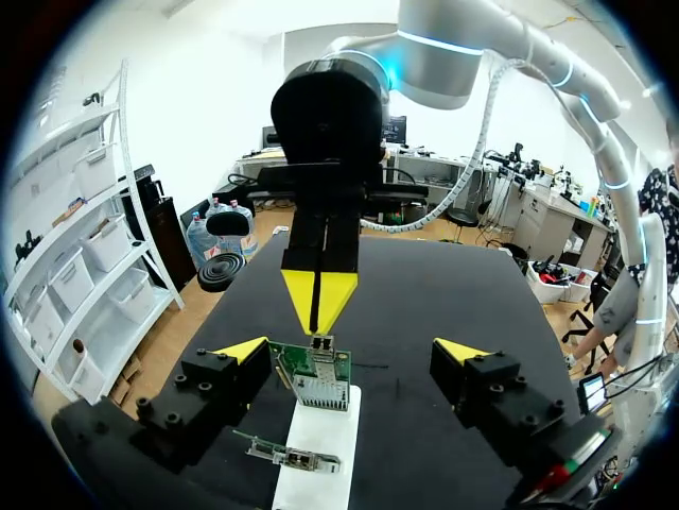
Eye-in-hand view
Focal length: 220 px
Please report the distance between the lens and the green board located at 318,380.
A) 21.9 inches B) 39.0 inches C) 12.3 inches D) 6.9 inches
D)
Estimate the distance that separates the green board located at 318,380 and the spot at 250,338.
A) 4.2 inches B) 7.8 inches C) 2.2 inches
B)
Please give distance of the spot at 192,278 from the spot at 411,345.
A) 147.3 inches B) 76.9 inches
B)
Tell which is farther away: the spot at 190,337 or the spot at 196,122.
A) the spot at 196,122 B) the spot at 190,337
A)
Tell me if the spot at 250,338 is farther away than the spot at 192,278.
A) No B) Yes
A)
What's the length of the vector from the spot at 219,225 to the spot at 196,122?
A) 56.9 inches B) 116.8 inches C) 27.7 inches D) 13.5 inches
A)
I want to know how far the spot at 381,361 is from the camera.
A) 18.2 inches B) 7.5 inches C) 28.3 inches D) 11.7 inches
D)
